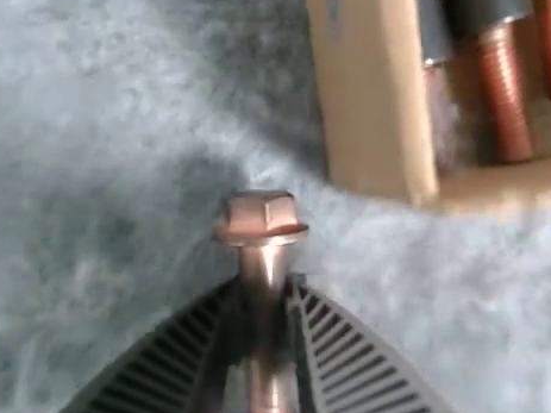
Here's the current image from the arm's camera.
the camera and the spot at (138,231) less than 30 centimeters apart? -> yep
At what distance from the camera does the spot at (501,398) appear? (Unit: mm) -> 144 millimeters
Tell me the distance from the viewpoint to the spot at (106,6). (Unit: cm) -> 13.0 centimeters
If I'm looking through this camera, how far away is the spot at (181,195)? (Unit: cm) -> 13.2 centimeters
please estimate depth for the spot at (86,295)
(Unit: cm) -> 12.8 centimeters
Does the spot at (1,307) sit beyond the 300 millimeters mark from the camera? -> nope
